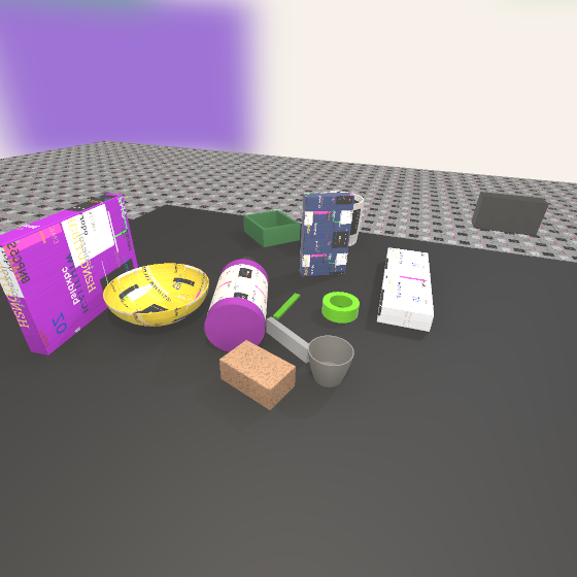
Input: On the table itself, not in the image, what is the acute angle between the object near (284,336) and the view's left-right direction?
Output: 49 deg
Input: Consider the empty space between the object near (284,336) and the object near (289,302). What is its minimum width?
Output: 1.0 inches
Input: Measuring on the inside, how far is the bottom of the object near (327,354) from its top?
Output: 1.2 inches
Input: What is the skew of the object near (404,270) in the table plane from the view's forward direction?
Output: 16 deg
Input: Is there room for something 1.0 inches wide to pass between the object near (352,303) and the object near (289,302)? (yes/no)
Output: yes
